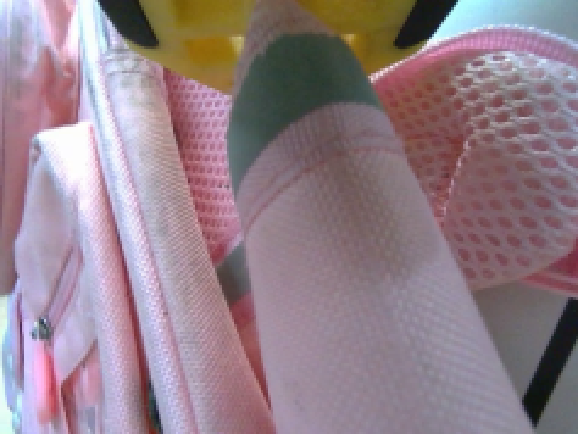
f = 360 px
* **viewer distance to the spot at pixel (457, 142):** 0.09 meters
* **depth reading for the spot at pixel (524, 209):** 0.08 meters
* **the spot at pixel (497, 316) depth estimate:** 0.08 meters
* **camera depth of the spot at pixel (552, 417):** 0.08 meters
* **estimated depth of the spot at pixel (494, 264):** 0.08 meters
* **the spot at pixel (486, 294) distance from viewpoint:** 0.09 meters
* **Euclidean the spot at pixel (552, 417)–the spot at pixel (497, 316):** 0.02 meters
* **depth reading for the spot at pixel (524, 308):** 0.08 meters
